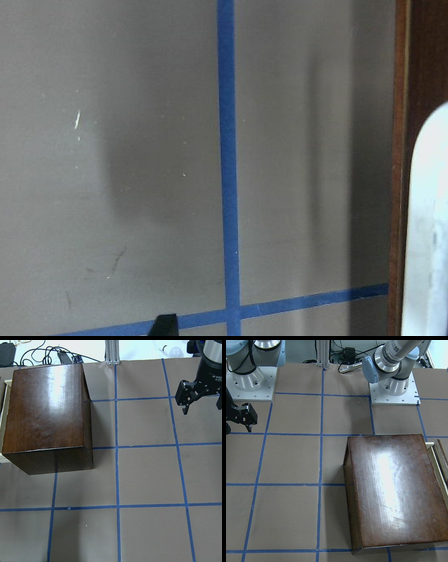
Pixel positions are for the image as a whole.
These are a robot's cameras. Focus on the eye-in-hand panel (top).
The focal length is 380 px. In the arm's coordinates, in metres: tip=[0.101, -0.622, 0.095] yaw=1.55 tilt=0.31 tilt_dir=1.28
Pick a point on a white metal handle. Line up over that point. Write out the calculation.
White metal handle: at (429, 231)
Where the gripper would land: (236, 241)
Error right in the image ~ 0.035 m
Error up in the image ~ 0.046 m
Image right, in the arm's axes = (cos(yaw), sin(yaw)) = (cos(1.55), sin(1.55)) = (0.021, 1.000)
Image up, in the arm's axes = (-sin(yaw), cos(yaw)) = (-1.000, 0.021)
Move = error right * image right + error up * image up = 0.035 * (0.021, 1.000) + 0.046 * (-1.000, 0.021) = (-0.045, 0.036) m
New position = tip + move = (0.101, -0.622) + (-0.045, 0.036) = (0.056, -0.586) m
Distance to move = sqrt((-0.045)**2 + 0.036**2) = 0.058 m
Lined up before moving (within 0.02 m)? 0.058 >= 0.02, so no
